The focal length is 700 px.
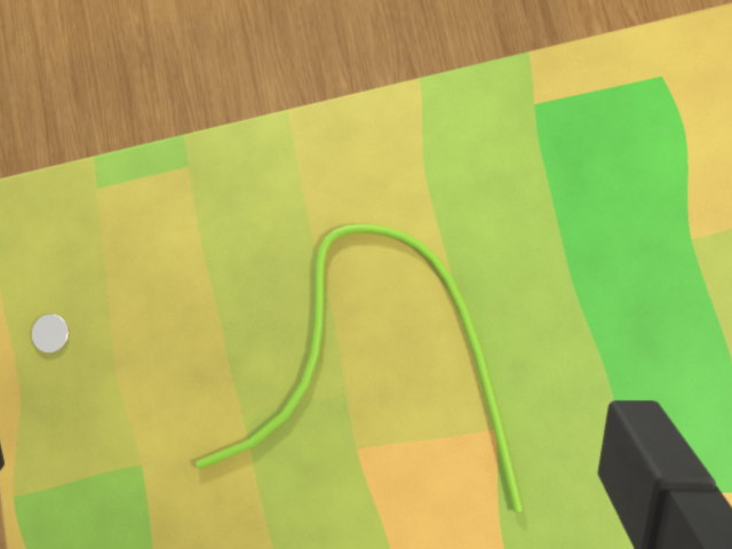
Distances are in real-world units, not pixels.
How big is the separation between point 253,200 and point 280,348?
77 millimetres

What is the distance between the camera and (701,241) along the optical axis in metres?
0.339

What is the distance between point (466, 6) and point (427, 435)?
956 millimetres

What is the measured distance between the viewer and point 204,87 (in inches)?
45.43

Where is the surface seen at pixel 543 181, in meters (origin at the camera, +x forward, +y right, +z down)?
(0.348, 0.087, -0.046)

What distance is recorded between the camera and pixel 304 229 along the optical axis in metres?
0.355

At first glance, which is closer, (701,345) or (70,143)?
(701,345)

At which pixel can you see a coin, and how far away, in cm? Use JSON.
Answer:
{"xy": [50, 333], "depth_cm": 35.6}

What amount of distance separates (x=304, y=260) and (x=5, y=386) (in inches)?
6.74

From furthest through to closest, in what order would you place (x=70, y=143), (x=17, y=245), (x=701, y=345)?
1. (x=70, y=143)
2. (x=17, y=245)
3. (x=701, y=345)

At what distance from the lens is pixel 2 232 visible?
36.7 cm

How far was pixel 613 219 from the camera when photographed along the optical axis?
0.343 m

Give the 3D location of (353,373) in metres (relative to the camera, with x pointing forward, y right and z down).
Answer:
(0.344, -0.006, 0.049)

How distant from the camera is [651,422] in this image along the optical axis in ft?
0.324

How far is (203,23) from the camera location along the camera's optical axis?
46.00 inches

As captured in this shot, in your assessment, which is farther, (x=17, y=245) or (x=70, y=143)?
(x=70, y=143)

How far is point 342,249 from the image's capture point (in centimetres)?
35.2

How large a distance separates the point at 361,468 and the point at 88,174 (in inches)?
8.27
